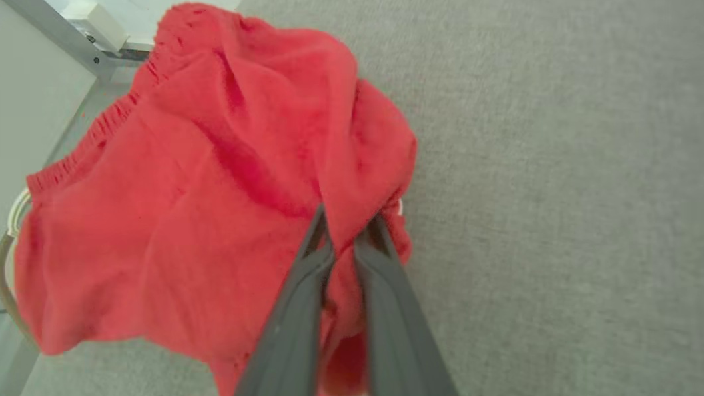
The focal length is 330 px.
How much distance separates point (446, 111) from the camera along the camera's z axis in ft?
0.520

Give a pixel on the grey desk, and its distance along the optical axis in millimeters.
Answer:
(581,179), 135 millimeters

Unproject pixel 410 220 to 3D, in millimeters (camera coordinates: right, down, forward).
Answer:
(25, 9, 138)

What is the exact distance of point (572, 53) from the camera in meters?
0.164

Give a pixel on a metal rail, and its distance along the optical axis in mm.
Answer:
[33, 19], 506 mm

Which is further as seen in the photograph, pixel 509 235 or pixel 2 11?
pixel 2 11

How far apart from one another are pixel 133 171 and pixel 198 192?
4.3 centimetres

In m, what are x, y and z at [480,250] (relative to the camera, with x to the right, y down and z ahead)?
(0.050, 0.020, 0.129)

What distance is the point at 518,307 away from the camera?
11.8 centimetres

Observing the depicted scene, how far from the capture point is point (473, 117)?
154 mm

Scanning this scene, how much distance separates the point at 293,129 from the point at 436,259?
7.7 centimetres

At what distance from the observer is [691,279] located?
11.4 cm

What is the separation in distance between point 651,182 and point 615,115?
0.034 metres

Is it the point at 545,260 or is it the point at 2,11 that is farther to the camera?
the point at 2,11

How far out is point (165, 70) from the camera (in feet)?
0.509

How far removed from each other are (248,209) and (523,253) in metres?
0.107

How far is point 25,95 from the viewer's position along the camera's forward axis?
52.9 centimetres

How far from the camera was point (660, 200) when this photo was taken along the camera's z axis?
126mm

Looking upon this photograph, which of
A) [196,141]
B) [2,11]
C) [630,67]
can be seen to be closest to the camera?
[196,141]
